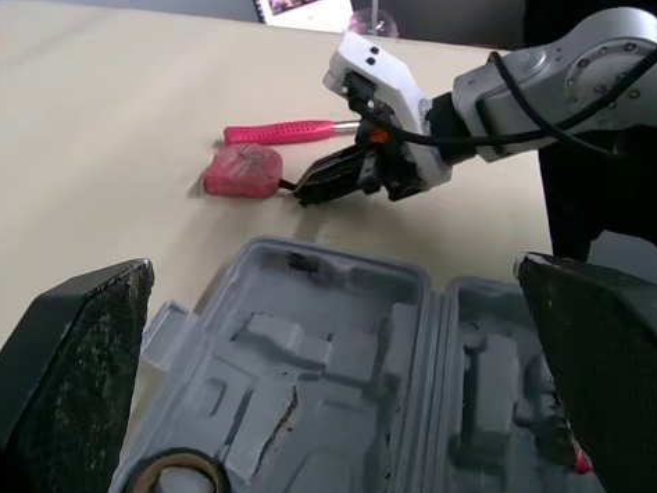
- In terms of distance from the camera, does the spot at column 422, row 293 exceed the spot at column 270, row 377? Write 1 for yes and 0 for no.
- 1
- In terms of distance from the camera, does the spot at column 595, row 124 exceed the spot at column 259, row 402? Write 1 for yes and 0 for no.
- 1
- In terms of distance from the camera, does the spot at column 122, row 368 exceed the spot at column 277, row 295? Write 1 for yes and 0 for no.
- 0
